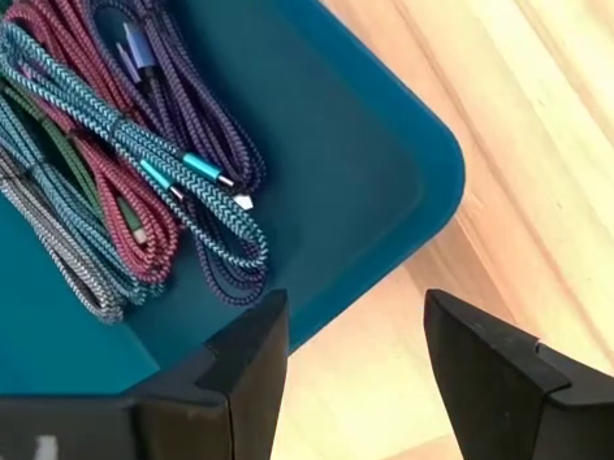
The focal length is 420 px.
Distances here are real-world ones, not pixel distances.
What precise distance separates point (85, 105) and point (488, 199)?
172 mm

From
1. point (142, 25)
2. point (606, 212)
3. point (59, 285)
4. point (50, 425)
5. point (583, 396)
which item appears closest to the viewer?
point (50, 425)

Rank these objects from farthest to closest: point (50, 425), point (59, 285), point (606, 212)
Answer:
point (59, 285) → point (606, 212) → point (50, 425)

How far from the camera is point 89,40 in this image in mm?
187

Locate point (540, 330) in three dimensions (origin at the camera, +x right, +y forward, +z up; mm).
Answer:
(95, 167, -41)

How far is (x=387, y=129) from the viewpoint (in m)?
0.17

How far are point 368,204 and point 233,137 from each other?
6.5 cm

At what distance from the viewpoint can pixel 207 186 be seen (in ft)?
0.57

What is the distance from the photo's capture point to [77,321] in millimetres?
213

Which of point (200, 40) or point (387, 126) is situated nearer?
point (387, 126)

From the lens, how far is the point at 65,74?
0.18m

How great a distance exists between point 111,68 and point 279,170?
3.35 inches

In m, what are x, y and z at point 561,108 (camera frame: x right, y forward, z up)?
(0.097, 0.157, 0.047)

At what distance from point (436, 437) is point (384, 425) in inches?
0.91

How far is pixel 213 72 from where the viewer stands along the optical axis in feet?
0.64

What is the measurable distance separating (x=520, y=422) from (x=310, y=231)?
133 millimetres

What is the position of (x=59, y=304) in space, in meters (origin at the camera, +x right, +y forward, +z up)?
(-0.123, 0.212, -0.037)

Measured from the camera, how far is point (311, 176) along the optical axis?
0.19 meters

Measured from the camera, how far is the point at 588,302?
0.527 feet

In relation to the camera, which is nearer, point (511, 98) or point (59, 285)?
point (511, 98)

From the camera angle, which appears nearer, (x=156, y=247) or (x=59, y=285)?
(x=156, y=247)

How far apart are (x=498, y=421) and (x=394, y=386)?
0.12 meters

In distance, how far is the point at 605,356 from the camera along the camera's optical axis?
16.1 centimetres
